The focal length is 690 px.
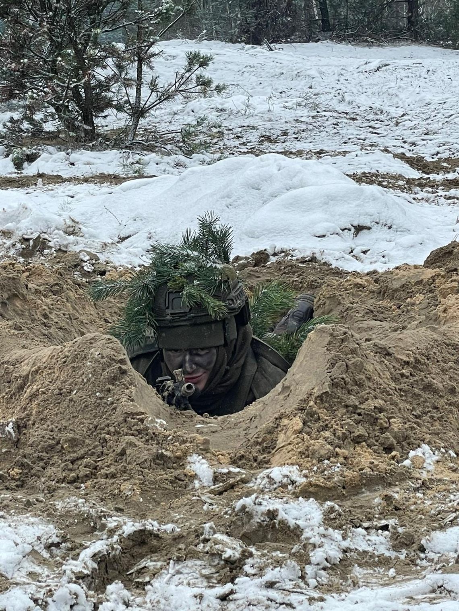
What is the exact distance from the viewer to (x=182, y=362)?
3.93m

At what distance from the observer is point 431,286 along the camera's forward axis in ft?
16.6

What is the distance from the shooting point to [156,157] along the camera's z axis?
9.96m

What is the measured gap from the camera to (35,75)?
34.1 feet

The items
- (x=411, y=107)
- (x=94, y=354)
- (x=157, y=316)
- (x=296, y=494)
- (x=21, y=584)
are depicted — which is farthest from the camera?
(x=411, y=107)

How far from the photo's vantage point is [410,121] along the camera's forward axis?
11625 mm

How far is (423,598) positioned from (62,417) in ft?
5.10

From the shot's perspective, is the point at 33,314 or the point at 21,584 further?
the point at 33,314

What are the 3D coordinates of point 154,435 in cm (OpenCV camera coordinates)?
(-28, 49, 261)

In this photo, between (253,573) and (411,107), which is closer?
(253,573)

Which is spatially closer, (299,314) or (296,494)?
(296,494)

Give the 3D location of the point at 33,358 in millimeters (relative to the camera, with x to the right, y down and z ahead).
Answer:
(-951, 257, 3357)

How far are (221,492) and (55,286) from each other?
10.6 feet

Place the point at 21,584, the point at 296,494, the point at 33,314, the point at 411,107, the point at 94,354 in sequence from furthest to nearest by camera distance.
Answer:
the point at 411,107 → the point at 33,314 → the point at 94,354 → the point at 296,494 → the point at 21,584

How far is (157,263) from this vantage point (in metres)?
3.94

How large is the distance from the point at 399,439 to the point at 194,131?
909 centimetres

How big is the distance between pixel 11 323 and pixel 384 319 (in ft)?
8.24

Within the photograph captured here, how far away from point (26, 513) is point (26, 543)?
0.72 feet

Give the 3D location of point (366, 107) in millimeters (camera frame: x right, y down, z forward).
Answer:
(2530, -3666, 12758)

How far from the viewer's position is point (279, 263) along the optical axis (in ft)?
20.5

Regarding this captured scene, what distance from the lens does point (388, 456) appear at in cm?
254

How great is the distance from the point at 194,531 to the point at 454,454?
3.73 ft

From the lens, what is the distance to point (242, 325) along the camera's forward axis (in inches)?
169
